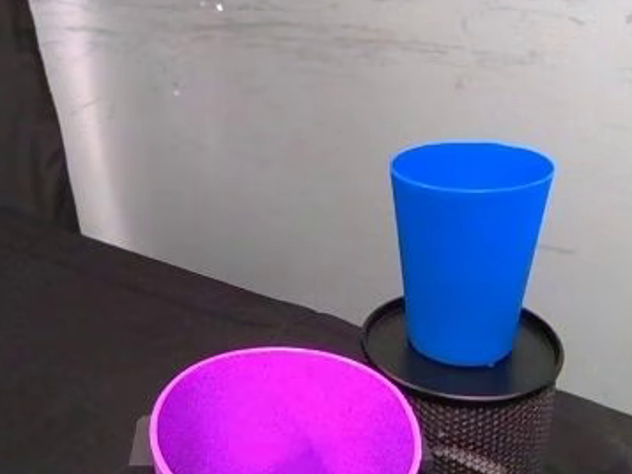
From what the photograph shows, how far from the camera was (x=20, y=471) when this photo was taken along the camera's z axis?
0.372m

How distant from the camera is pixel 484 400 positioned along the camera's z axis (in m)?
0.279

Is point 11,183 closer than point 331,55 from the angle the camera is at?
No

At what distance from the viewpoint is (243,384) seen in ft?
0.527

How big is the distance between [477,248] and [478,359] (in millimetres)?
56

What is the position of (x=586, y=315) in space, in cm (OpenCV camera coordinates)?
(26.9, 7.8, 74.1)

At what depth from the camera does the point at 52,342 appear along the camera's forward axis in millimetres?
490

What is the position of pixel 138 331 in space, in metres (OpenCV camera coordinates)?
(-0.130, 0.070, 0.503)

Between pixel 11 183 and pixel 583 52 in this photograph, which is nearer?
pixel 583 52

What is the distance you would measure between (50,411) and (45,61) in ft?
2.410

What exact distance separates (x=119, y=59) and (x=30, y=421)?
2.180ft

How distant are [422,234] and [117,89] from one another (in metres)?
0.803

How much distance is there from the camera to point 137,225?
3.520 ft

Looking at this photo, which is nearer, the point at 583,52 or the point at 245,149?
the point at 583,52

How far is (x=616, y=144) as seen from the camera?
0.661 meters

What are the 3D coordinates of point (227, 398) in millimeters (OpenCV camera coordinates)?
(-20, 37, 160)

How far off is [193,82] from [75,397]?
0.558 meters

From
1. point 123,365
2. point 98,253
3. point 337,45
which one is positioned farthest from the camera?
point 337,45

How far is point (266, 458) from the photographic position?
0.548ft

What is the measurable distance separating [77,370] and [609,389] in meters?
0.555

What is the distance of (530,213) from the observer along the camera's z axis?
0.272 m

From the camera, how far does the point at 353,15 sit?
0.745 metres

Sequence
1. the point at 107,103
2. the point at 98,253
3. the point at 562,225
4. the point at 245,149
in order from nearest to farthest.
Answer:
the point at 98,253 < the point at 562,225 < the point at 245,149 < the point at 107,103
